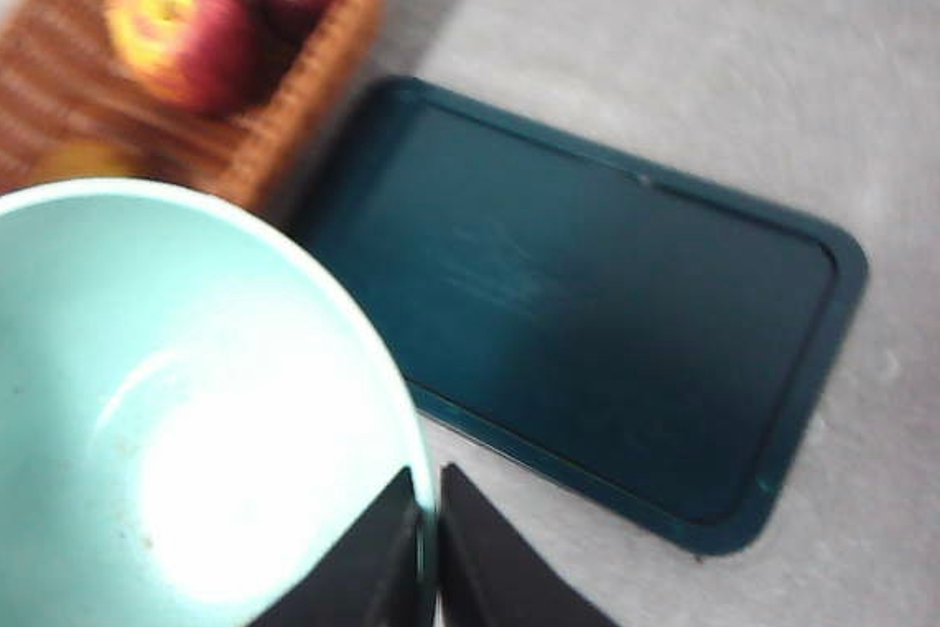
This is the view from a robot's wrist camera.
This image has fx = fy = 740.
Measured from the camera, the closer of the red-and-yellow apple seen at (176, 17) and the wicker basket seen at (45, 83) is the red-and-yellow apple.
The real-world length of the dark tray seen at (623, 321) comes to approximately 0.27 meters.
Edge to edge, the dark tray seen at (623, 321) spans 0.16 meters.
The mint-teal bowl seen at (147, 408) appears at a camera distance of 0.17 meters.
